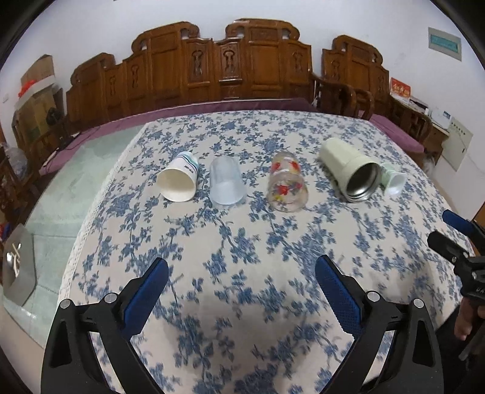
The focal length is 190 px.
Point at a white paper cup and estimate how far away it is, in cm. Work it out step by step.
Location: (179, 180)
Endpoints: (167, 164), (195, 193)
Size in the image = sqrt((195 - 167)**2 + (193 - 164)**2) = 40 px
Real size ~ 6.8 cm
Distance = focal length * real size / size in the image = 190 * 6.8 / 40 = 32.3 cm
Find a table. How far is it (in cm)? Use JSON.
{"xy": [242, 303], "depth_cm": 20.5}
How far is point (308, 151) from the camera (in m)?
0.44
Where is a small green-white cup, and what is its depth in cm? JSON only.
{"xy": [394, 180], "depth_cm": 31.0}
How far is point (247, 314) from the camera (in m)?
0.20
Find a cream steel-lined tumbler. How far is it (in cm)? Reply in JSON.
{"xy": [352, 173], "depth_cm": 26.8}
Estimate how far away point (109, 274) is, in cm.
22.0
